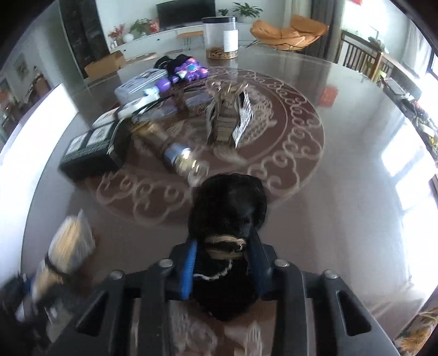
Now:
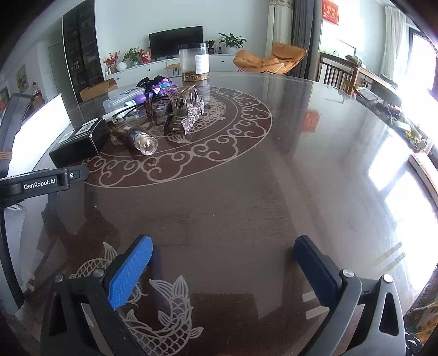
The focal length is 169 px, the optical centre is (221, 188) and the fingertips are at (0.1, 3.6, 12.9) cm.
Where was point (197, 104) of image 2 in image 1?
[247, 108]
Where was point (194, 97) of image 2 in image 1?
[241, 97]
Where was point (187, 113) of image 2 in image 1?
[238, 122]
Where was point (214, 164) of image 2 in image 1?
[278, 198]
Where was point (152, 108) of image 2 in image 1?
[182, 102]
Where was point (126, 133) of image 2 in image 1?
[158, 144]
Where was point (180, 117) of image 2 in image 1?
[223, 118]
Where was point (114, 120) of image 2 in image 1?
[135, 117]
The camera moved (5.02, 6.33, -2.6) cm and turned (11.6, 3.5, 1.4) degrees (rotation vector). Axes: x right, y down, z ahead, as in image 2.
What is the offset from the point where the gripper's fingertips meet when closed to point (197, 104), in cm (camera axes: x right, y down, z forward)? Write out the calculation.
Match in image 1: (247, 108)
Lens distortion: small
Corrected for the turn = (247, 108) rotated by (-11.6, -3.5, -1.4) degrees = (234, 147)
Shift in y = 147 - 104 = 43 px
Pixels from centre = 147 - 188 = -41 px
Depth = (focal length × move down - pixels from centre × move ahead) / shift = (169 × 6.33 - (-41) × (-2.6)) / 43 = (1069.77 - 106.6) / 43 = 963.17 / 43 = 22.4 cm
Right of the camera ≈ -3.6 cm
Down from the camera ≈ -12.3 cm
From the fingertips = (right, down, depth) - fingertips = (-3.6, -12.3, 22.4) - (0.1, 3.6, 12.9) = (-3.7, -15.9, 9.5) cm
Would the fingertips close on that exact spot? no
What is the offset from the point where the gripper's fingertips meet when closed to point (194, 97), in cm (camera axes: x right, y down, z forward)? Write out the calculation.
Match in image 1: (241, 97)
Lens distortion: too large to triangulate
Depth ≈ 21.8 cm
Right of the camera ≈ -3.9 cm
Down from the camera ≈ -13.2 cm
From the fingertips = (right, down, depth) - fingertips = (-3.9, -13.2, 21.8) - (0.1, 3.6, 12.9) = (-4.0, -16.8, 8.9) cm
Would the fingertips close on that exact spot? no
